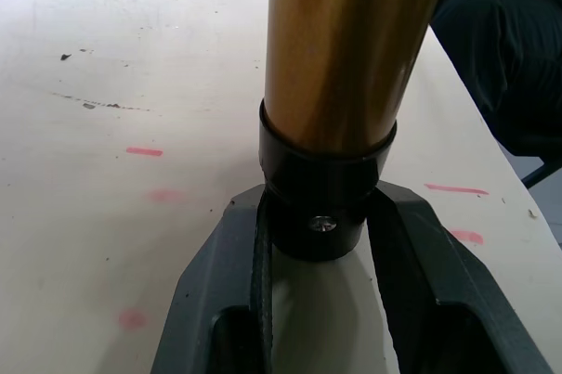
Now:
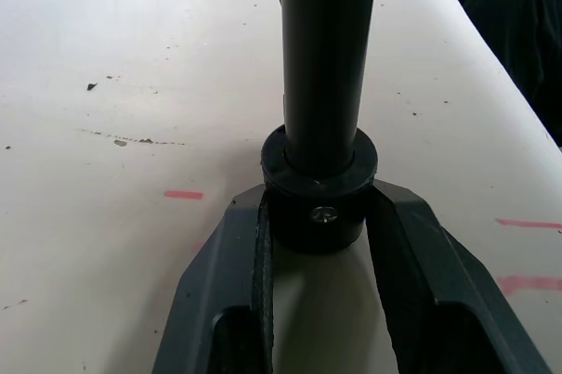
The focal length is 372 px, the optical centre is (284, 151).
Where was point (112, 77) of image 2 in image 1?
[86, 50]
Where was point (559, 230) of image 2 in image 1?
[478, 195]
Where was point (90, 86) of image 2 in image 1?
[64, 57]
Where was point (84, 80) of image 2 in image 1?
[59, 51]
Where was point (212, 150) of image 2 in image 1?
[177, 117]
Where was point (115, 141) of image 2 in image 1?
[84, 104]
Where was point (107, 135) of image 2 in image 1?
[76, 99]
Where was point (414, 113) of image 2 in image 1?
hidden
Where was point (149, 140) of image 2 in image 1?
[116, 105]
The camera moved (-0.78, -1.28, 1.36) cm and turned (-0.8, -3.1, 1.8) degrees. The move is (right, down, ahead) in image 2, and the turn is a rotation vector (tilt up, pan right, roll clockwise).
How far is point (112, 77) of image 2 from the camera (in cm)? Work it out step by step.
Match in image 1: (86, 50)
Lens distortion: small
Without the rotation = (86, 50) rotated by (0.8, 3.1, -1.8) degrees = (107, 53)
Shift in y = 53 - 77 = -24 px
Pixels from centre = 53 - 151 = -98 px
Depth = (focal length * move down - pixels from centre * move ahead) / shift = (372 * (-1.28) - (-98) * 1.36) / (-24) = (-476.16 - (-133.28)) / (-24) = -342.88 / (-24) = 14.3 cm
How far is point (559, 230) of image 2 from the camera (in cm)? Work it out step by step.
Match in image 1: (478, 195)
Lens distortion: small
Without the rotation = (478, 195) rotated by (0.8, 3.1, -1.8) degrees = (505, 184)
Shift in x = 505 - 559 = -54 px
Pixels from centre = 505 - 284 = 221 px
Depth = (focal length * move right - pixels from centre * move ahead) / shift = (372 * (-0.78) - 221 * 1.36) / (-54) = (-290.16 - 300.56) / (-54) = -590.72 / (-54) = 10.9 cm
